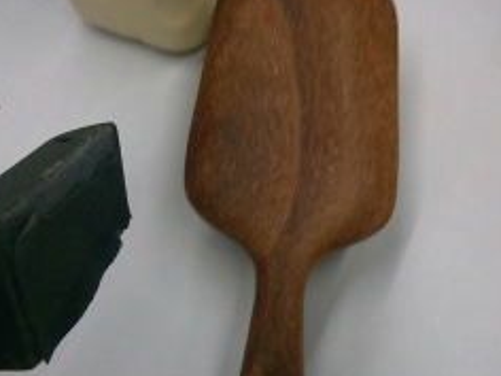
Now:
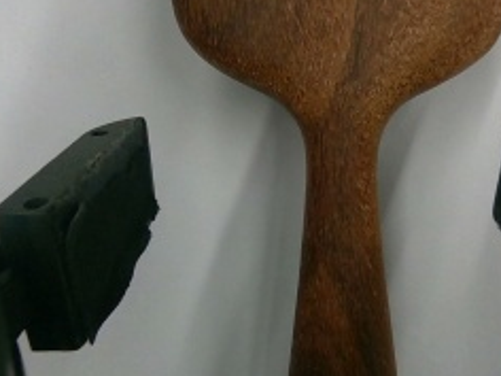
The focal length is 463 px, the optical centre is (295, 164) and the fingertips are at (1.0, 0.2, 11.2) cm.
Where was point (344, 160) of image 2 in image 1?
[279, 286]
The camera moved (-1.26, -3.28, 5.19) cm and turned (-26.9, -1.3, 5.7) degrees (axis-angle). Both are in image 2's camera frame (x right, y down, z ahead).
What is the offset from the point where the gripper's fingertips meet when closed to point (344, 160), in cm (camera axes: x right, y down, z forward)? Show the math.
In image 1: (279, 286)
Lens distortion: small
Without the rotation = (279, 286) rotated by (26.9, 1.3, -5.7) degrees = (291, 65)
Parallax in y = 65 − 160 = -95 px
Pixels from centre = 65 − 164 = -99 px
Depth = (focal length × move down − pixels from centre × move ahead) ÷ parallax = (463 × (-3.28) − (-99) × 5.19) ÷ (-95) = (-1518.64 − (-513.81)) ÷ (-95) = -1004.83 ÷ (-95) = 10.6 cm
Right of the camera = (x − centre x) × depth ÷ focal length = (344 − 295) × 10.6 ÷ 463 = 1.1 cm
Down from the camera = (y − centre y) × depth ÷ focal length = (160 − 164) × 10.6 ÷ 463 = -0.1 cm
From the fingertips = (right, down, depth) − fingertips = (1.1, -0.1, 10.6) − (1.0, 0.2, 11.2) = (0.1, -0.3, -0.6) cm
Would closing now pinch that exact spot? yes
